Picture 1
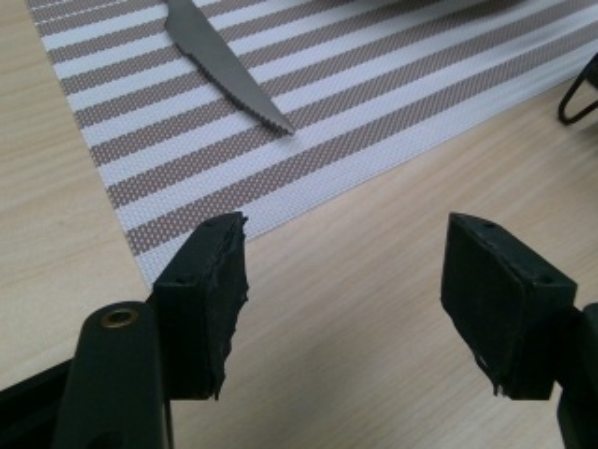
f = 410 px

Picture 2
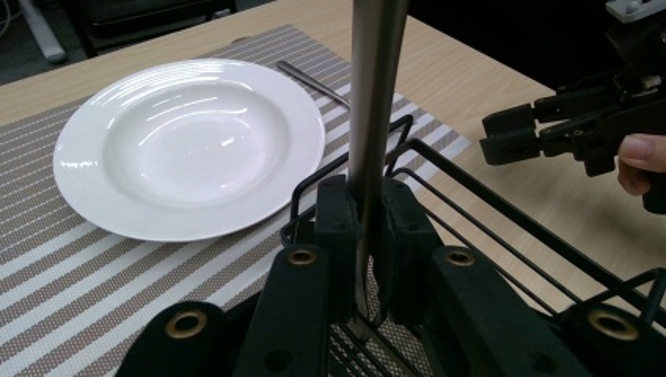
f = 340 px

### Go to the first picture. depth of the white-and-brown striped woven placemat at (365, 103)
190 millimetres

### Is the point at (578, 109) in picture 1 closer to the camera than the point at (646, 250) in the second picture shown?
Yes

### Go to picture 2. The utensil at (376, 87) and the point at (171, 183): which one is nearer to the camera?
The utensil at (376, 87)

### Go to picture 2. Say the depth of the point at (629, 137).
213 millimetres

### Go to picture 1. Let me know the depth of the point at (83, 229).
153 millimetres

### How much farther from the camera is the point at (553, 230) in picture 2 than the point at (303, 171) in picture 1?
124 millimetres

